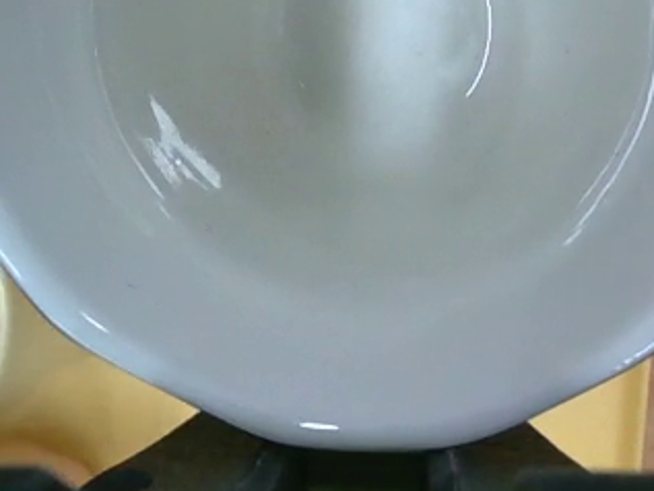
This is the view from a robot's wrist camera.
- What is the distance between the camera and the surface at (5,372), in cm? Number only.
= 22.8
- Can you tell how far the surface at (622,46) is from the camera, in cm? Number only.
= 9.3
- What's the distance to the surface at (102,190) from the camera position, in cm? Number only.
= 9.4
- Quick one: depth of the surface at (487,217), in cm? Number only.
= 9.8
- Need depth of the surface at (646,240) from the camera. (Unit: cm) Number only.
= 8.5
